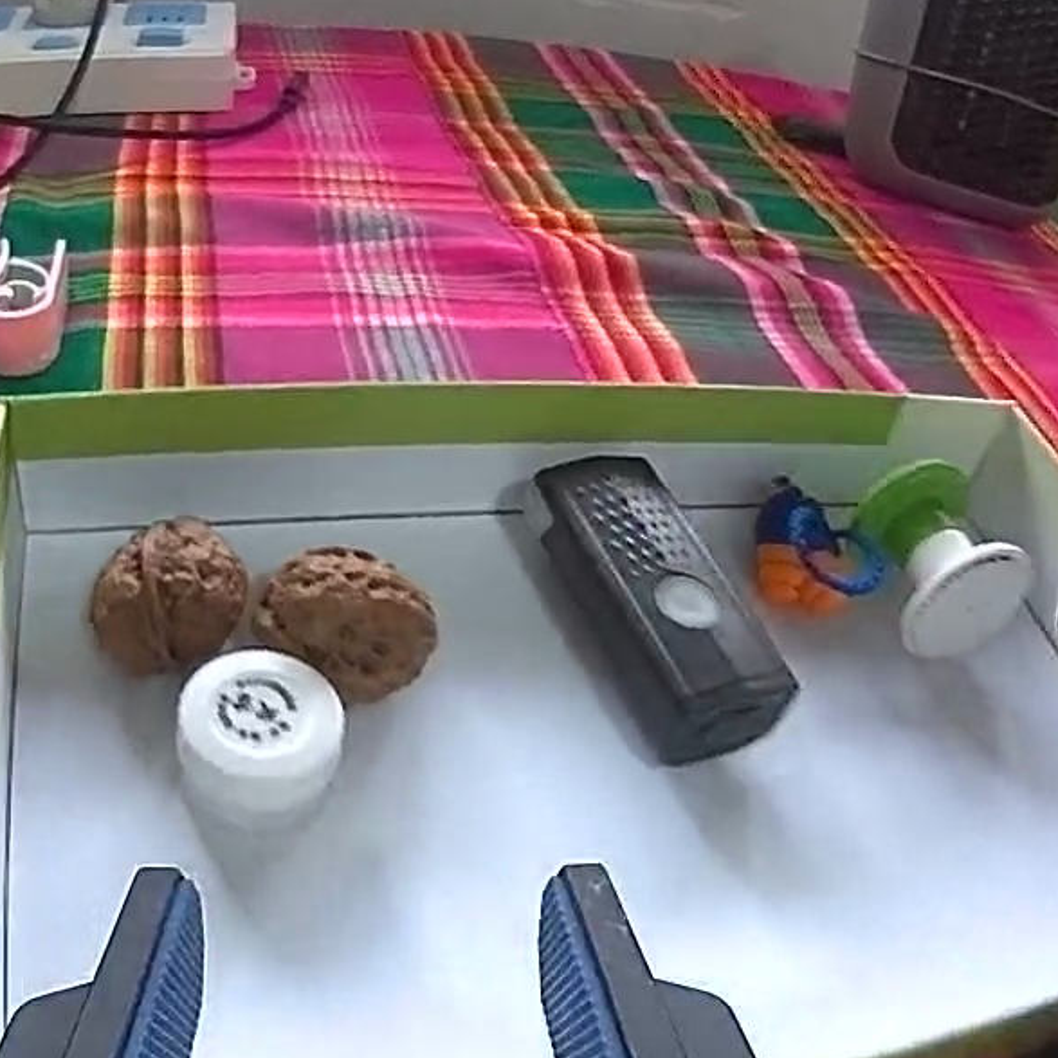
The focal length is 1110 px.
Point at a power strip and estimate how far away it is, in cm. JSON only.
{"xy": [80, 47], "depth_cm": 37.6}
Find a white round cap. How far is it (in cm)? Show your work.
Location: (260, 736)
Edges: (259, 649), (259, 833)
Apparent size = 833 − 649 = 184 px
Actual size ≈ 3.1 cm
Depth = focal length × actual size ÷ apparent size = 1110 × 3.1 ÷ 184 = 18.7 cm
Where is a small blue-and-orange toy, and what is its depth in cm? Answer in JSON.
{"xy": [801, 545], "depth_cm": 22.3}
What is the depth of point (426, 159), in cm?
37.7
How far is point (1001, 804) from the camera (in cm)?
20.1
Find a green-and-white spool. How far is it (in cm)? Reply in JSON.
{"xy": [943, 554], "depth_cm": 21.1}
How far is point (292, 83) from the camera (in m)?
0.403
